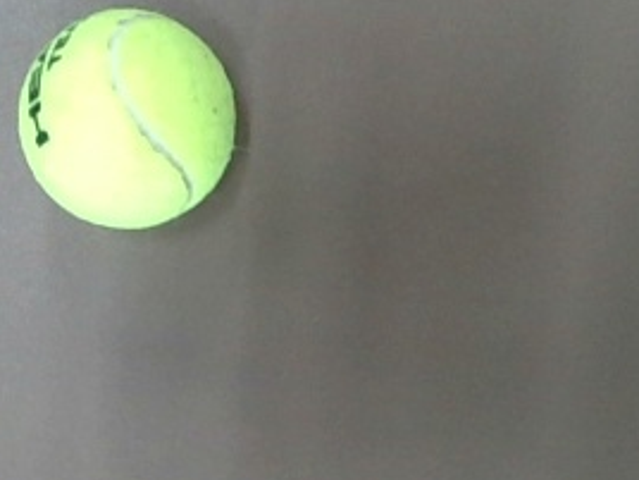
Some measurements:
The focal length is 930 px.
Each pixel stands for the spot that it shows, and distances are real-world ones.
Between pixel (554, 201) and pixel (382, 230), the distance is 2.4 inches.
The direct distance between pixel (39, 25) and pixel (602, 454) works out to 10.0 inches.
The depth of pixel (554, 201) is 13.4 inches.
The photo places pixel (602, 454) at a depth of 14.0 inches.
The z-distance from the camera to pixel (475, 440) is 13.6 inches.
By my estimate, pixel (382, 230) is 13.0 inches from the camera.
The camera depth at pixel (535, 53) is 13.0 inches.
